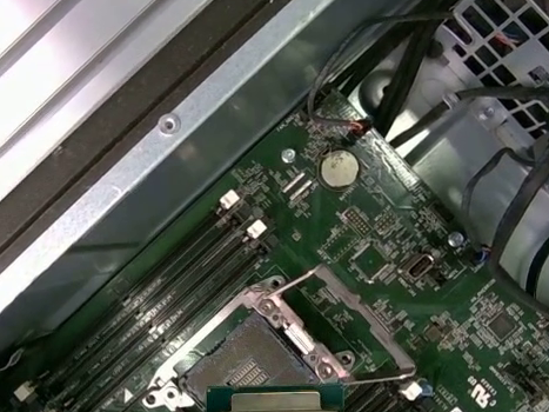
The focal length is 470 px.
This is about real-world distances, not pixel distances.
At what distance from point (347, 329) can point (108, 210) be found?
179mm

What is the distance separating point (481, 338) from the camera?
0.255 meters

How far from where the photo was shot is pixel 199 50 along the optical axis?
0.106 m

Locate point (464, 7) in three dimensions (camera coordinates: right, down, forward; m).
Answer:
(0.092, -0.095, 0.237)

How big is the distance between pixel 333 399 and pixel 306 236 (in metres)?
0.119

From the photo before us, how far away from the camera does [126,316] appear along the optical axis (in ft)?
0.805

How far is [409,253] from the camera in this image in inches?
10.09

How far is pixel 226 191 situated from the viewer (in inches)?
9.92

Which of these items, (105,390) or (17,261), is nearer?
(17,261)

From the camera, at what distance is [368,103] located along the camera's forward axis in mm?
275

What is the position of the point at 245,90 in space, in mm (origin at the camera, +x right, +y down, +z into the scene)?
(-7, -27, 112)

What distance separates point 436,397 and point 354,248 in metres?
0.093

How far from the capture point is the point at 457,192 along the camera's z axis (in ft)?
0.898

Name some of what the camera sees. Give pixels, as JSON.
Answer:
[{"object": "thin wire lever", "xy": [385, 340]}]

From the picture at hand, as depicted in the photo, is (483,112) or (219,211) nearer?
(219,211)

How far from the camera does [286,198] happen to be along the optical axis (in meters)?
0.255

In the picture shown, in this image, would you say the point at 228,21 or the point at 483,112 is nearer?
the point at 228,21

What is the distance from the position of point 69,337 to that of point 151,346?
46 millimetres
